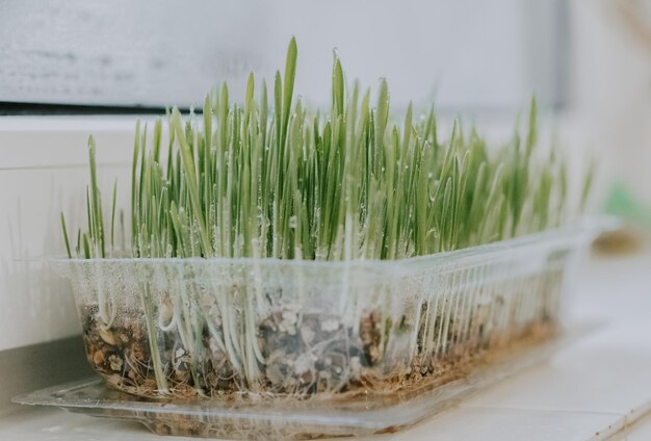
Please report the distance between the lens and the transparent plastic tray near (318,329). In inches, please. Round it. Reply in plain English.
18 inches or so.
